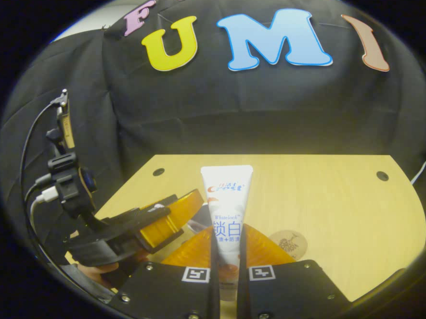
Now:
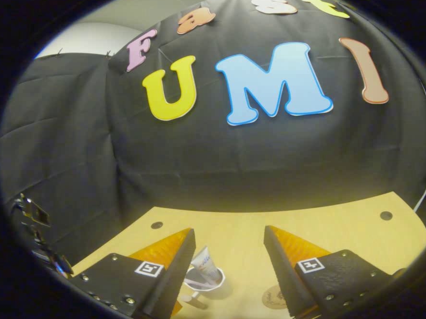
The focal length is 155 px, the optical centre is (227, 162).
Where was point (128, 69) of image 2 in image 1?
[126, 34]
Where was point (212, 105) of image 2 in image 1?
[213, 55]
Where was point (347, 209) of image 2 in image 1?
[343, 161]
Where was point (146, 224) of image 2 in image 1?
[148, 172]
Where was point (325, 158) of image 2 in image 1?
[323, 107]
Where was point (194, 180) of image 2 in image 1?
[195, 126]
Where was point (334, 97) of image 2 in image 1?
[334, 55]
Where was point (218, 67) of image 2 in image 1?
[219, 24]
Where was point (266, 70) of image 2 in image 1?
[268, 27]
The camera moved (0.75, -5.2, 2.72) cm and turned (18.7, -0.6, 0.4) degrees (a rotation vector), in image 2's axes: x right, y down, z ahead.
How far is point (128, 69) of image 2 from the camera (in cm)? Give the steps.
In image 1: (126, 34)
Lens distortion: too large to triangulate
Depth: about 62.4 cm
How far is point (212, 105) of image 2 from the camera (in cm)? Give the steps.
In image 1: (213, 55)
Lens distortion: too large to triangulate
Depth: about 55.6 cm
